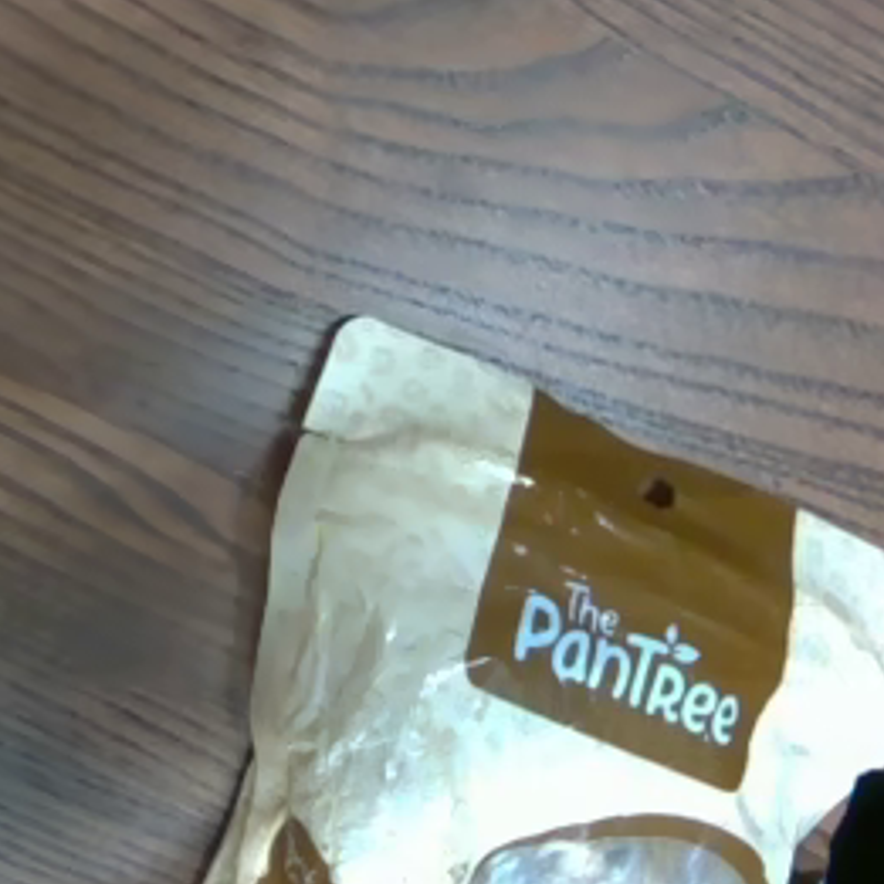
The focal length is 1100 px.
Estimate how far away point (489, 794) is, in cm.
21.3
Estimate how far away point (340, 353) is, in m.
0.229
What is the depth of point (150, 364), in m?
0.233
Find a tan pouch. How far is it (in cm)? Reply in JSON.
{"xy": [594, 655], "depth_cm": 21.6}
